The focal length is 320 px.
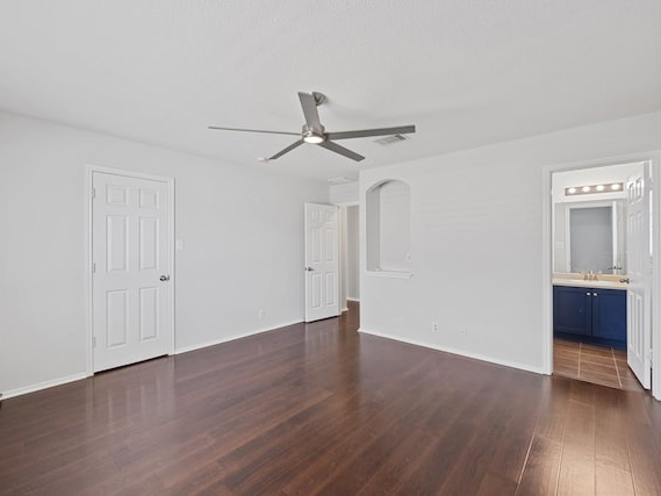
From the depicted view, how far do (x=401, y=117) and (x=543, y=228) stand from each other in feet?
6.32

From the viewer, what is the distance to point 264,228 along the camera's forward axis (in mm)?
5135

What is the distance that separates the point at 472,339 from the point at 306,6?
3.80m

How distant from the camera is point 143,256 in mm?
3804

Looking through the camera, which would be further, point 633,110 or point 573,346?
point 573,346

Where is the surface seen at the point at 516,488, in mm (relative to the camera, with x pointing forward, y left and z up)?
(1834, -1043, -1350)

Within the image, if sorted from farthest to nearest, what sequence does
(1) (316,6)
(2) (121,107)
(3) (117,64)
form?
(2) (121,107) → (3) (117,64) → (1) (316,6)

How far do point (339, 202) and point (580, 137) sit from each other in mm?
3737

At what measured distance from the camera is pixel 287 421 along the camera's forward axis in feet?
8.30

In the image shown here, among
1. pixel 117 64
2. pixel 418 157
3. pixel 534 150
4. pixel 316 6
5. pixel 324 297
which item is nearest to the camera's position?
pixel 316 6

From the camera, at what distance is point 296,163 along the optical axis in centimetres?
464

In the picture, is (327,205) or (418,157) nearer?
(418,157)

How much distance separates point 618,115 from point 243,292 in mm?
4717

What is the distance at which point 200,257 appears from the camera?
434 cm

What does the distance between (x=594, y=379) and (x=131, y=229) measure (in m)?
5.20

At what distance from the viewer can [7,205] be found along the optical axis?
291cm

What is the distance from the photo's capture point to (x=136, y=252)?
147 inches

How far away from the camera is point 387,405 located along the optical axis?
276 centimetres

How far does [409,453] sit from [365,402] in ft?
2.34

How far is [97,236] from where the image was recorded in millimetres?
3436

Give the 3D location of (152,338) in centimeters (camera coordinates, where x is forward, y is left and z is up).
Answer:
(389, 214, -109)

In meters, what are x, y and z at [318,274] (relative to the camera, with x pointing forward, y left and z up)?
(5.85, 0.21, -0.48)

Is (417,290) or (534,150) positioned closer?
(534,150)
